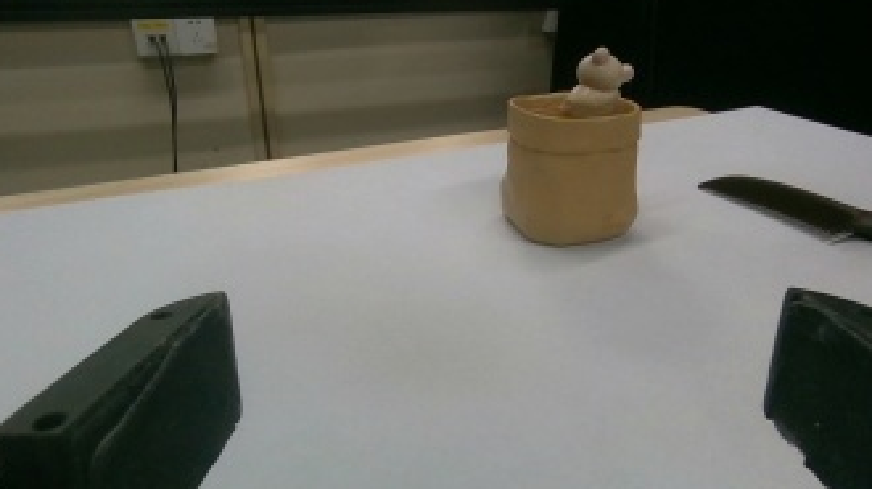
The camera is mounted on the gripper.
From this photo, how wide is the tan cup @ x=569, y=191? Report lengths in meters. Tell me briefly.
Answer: Probably around 0.07 meters.
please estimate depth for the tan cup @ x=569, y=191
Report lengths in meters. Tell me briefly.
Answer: It's roughly 0.33 meters from the lens.
